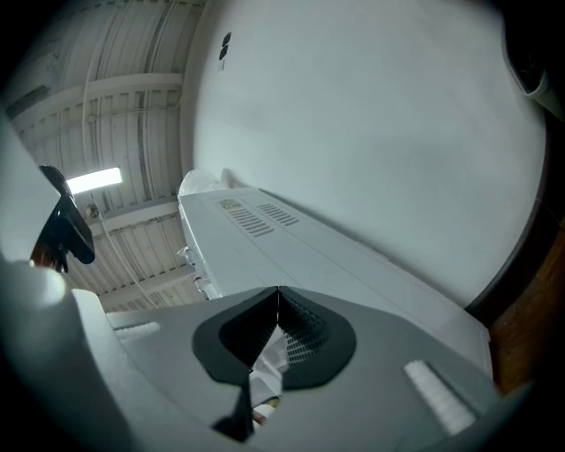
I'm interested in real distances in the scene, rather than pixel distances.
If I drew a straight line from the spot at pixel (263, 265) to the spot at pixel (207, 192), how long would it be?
0.330 metres

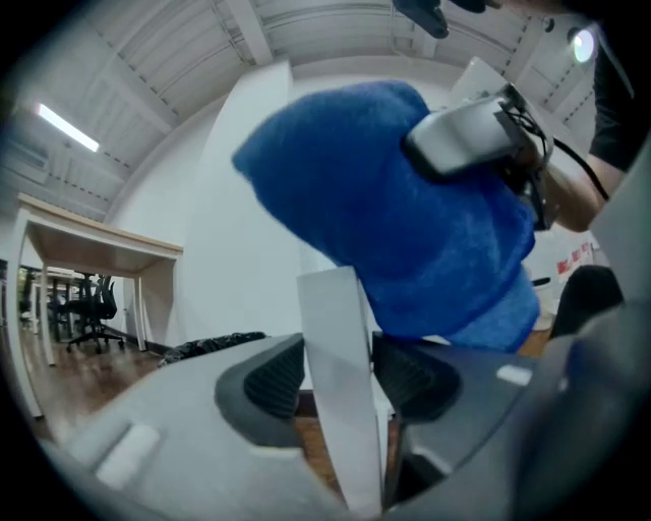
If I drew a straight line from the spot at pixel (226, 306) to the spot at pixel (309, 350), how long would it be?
0.457 metres

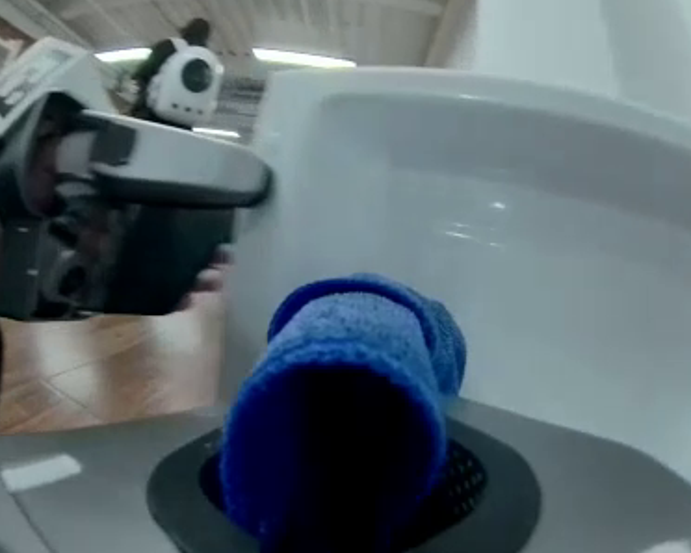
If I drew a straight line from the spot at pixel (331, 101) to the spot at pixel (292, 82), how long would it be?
0.027 metres

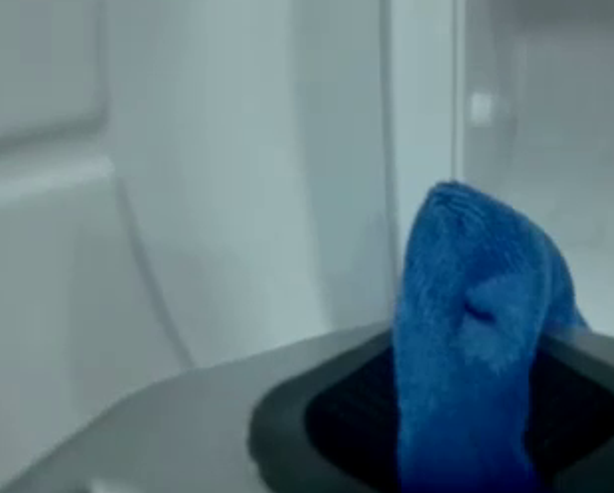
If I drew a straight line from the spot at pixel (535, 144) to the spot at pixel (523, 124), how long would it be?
0.021 metres

